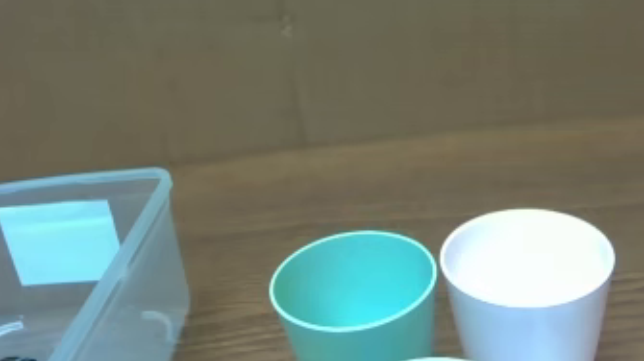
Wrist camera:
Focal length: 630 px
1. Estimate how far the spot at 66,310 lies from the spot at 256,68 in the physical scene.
28.3 centimeters
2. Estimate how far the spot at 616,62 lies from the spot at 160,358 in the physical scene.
46.7 centimeters
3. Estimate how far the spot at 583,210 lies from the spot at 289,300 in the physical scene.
26.1 centimeters
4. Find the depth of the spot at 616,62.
56.6 centimeters
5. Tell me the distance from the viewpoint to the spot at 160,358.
37.0 centimeters
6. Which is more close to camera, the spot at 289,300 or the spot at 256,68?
the spot at 289,300
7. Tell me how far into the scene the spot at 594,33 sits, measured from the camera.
55.6 centimeters
